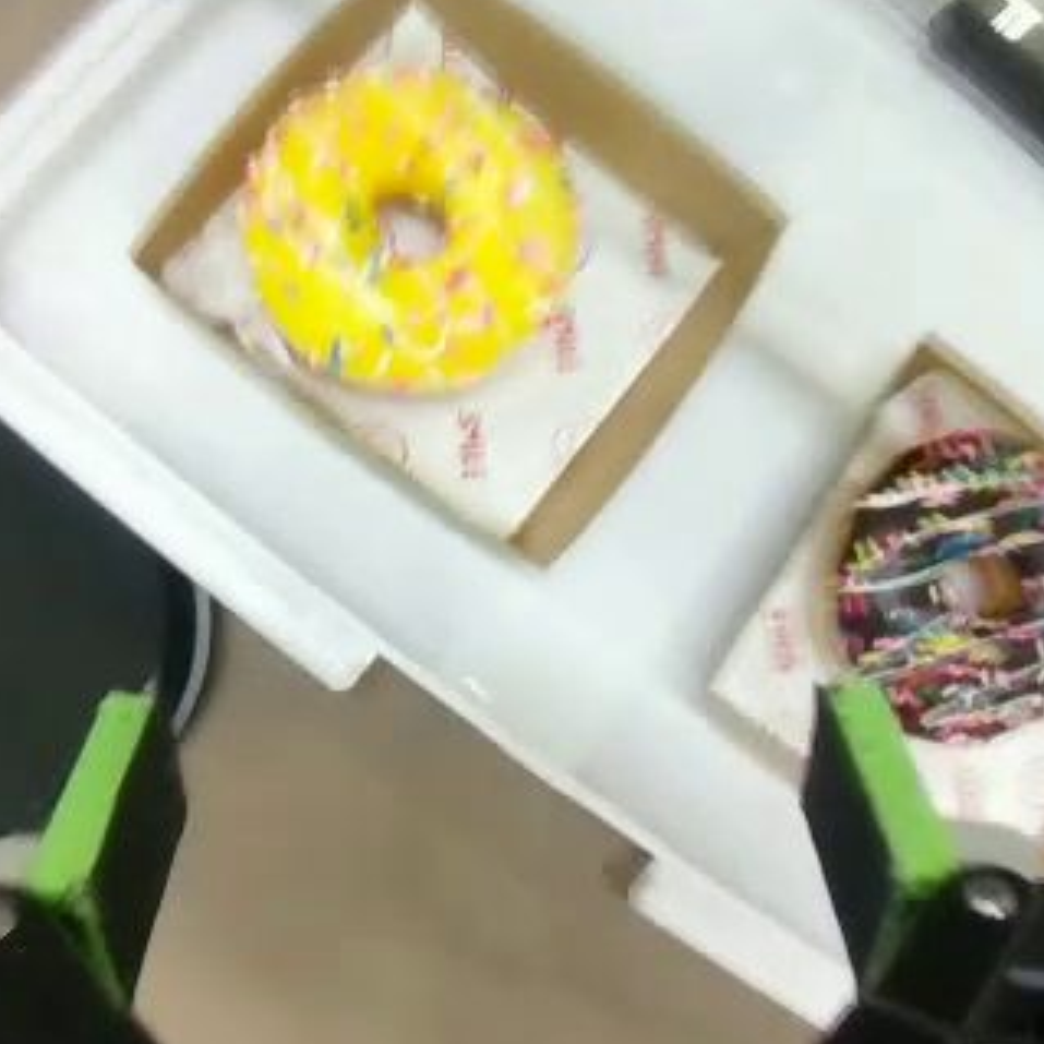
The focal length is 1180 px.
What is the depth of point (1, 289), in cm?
32.8
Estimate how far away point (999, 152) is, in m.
0.39
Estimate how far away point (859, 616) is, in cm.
30.9
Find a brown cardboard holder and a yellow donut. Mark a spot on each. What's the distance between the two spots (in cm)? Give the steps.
Brown cardboard holder: at (675, 175), depth ≈ 34.6 cm
Yellow donut: at (391, 135), depth ≈ 32.0 cm
Offset across the image ≈ 8.4 cm
Depth offset = 34.6 − 32.0 = 2.6 cm
Total distance = √(offset across the image² + depth offset²) = √(8.4² + 2.6²) = 8.8 cm
